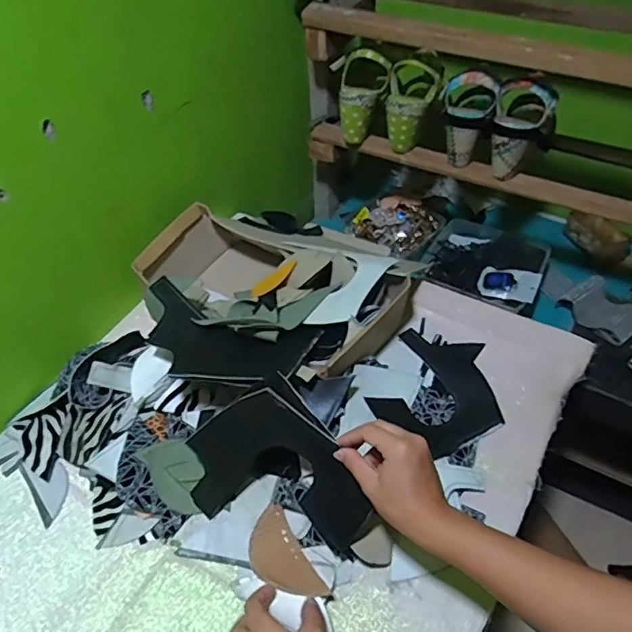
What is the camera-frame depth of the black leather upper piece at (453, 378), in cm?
69.8
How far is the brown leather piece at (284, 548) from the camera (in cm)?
55.3
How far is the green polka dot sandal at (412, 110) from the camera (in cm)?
85.2
